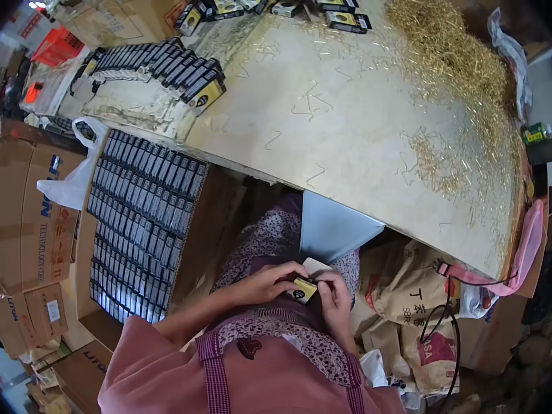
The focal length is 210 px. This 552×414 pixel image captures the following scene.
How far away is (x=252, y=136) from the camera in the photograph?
1.067ft

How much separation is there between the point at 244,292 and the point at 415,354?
0.859 m

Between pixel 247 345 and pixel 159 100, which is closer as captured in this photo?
pixel 247 345

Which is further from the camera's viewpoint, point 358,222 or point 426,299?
point 426,299

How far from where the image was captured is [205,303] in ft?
1.055

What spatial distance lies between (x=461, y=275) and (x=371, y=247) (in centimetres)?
53.8

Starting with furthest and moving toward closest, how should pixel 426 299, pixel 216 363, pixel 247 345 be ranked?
1. pixel 426 299
2. pixel 247 345
3. pixel 216 363

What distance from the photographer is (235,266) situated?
0.460m

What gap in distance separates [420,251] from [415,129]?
44.3 cm

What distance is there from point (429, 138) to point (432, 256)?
0.389 m

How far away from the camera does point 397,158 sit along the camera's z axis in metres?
0.315

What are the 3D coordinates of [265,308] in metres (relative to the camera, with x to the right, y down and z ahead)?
(-0.019, 0.181, 0.350)

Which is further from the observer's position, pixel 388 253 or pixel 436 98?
pixel 388 253

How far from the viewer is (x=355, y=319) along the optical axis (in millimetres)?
930

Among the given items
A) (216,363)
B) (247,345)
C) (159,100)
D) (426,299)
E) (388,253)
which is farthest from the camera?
(388,253)

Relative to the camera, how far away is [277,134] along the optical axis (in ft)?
1.065

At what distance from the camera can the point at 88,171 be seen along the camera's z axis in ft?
1.176

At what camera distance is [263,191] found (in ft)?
3.358

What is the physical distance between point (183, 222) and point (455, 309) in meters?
0.749

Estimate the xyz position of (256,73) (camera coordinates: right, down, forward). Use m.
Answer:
(-0.034, -0.241, 0.328)

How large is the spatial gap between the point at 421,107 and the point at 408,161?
0.133 m

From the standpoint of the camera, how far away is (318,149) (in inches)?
12.64

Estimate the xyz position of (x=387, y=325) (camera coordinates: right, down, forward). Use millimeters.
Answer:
(568, 598, 843)
